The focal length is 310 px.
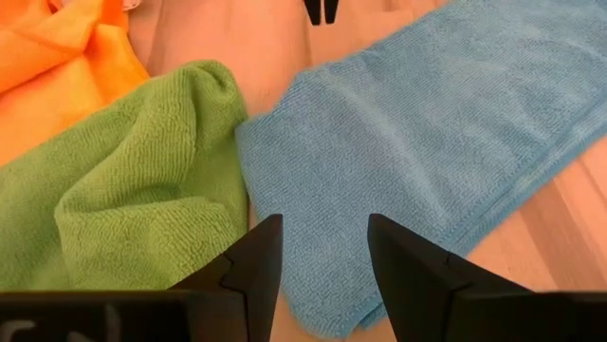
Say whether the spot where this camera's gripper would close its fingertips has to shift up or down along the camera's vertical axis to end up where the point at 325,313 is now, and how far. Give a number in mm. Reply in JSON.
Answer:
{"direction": "down", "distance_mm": 53}

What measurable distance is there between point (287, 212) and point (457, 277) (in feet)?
0.417

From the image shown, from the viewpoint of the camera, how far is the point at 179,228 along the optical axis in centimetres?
14.6

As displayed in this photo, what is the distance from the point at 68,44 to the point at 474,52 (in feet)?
1.040

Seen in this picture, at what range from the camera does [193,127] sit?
18.0 cm

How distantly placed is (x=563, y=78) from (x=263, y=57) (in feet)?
0.743

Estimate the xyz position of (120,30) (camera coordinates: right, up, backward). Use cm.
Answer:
(-15.0, 11.8, -25.3)

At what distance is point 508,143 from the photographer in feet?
0.648

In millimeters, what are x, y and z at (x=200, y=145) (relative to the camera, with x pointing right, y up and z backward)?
(-62, 17, -190)

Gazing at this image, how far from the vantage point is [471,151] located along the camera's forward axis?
0.645ft

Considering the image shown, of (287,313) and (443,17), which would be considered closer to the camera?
(287,313)

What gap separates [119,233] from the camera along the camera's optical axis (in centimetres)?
14.6

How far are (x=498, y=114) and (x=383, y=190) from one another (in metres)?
0.100

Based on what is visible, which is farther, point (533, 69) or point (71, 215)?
point (533, 69)

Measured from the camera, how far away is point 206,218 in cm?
15.6

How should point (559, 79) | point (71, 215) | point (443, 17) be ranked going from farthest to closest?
1. point (443, 17)
2. point (559, 79)
3. point (71, 215)

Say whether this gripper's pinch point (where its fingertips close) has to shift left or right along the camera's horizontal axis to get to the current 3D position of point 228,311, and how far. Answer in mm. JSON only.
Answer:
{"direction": "left", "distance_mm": 22}

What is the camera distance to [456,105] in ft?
0.704

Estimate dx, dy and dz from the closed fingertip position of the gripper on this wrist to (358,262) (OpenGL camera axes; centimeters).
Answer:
(2.1, -3.1, -6.0)

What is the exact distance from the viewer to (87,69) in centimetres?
23.5

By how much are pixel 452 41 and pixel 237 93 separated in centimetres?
17.8

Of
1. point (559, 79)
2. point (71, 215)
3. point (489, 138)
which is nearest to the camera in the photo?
point (71, 215)

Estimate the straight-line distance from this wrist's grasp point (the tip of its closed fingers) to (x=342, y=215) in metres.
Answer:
0.075

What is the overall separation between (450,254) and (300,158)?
5.40 inches

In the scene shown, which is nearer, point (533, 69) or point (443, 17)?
point (533, 69)

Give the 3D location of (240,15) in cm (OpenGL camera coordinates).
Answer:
(-5.6, 14.5, -28.3)

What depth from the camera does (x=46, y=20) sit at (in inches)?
10.25
